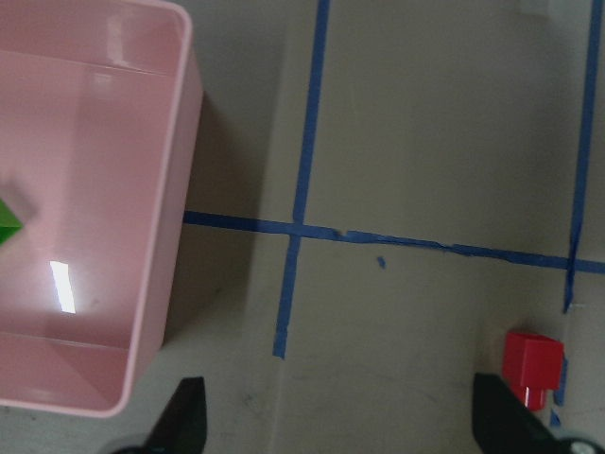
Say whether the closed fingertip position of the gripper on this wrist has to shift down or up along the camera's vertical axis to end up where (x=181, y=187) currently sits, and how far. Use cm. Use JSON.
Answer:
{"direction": "up", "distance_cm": 8.7}

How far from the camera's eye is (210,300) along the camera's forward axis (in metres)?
0.36

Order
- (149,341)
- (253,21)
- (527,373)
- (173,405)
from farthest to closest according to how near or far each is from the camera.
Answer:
(253,21), (527,373), (149,341), (173,405)

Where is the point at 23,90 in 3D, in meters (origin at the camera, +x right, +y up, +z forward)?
(-0.225, 0.110, 0.350)

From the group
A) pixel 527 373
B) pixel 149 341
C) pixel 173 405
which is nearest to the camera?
pixel 173 405

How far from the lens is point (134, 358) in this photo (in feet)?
0.83

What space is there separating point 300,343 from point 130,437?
154 mm

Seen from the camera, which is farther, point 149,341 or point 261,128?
point 261,128

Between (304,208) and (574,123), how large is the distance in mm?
245

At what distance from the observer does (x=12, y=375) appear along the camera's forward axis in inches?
11.06

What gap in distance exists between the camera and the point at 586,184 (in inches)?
14.88

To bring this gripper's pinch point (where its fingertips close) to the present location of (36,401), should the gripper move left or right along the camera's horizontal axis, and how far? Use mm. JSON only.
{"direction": "left", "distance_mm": 166}

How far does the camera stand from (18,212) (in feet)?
1.14

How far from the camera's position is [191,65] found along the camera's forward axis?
0.28 m

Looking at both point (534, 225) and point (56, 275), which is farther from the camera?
point (534, 225)

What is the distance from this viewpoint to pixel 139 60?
0.33 meters

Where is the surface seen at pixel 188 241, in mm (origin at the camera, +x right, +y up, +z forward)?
(-94, -12, 358)

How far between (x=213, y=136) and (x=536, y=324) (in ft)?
1.03

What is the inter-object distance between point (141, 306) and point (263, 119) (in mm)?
185

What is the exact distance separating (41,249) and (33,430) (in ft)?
0.47

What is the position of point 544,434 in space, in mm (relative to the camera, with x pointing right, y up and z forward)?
(61, -53, 111)

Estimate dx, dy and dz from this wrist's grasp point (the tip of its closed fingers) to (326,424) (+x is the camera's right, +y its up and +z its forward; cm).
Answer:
(0.6, -10.4, 20.0)

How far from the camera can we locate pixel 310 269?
36.3cm

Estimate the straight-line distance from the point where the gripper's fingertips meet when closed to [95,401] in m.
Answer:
0.17

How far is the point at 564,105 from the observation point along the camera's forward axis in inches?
14.92

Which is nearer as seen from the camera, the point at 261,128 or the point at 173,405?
the point at 173,405

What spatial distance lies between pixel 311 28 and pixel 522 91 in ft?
0.62
